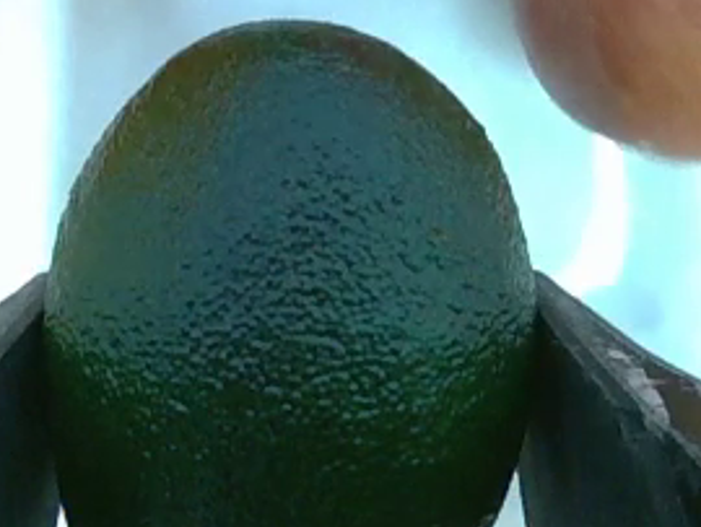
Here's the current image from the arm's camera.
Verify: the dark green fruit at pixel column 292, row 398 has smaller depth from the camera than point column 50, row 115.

yes

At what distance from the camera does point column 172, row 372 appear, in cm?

10.6 centimetres

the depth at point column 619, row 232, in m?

0.196 metres

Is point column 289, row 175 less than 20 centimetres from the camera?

yes

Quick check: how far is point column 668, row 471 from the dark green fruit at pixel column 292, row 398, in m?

0.037 metres

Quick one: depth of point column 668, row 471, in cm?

8.6 centimetres

